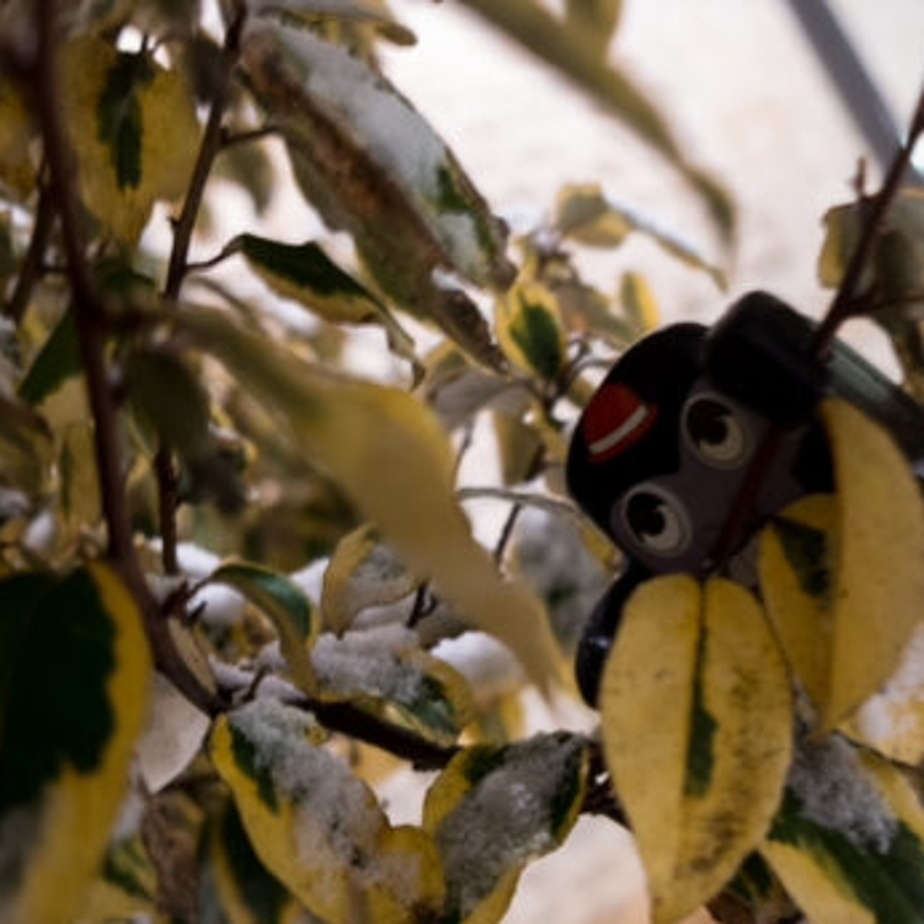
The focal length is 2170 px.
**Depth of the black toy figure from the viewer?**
The camera is separated from the black toy figure by 41.6 centimetres.

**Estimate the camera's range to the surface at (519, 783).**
The surface at (519, 783) lies at roughly 41.4 centimetres from the camera.

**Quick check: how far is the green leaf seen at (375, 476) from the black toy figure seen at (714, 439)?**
Taking depth into account, the green leaf seen at (375, 476) and the black toy figure seen at (714, 439) are 12.6 centimetres apart.

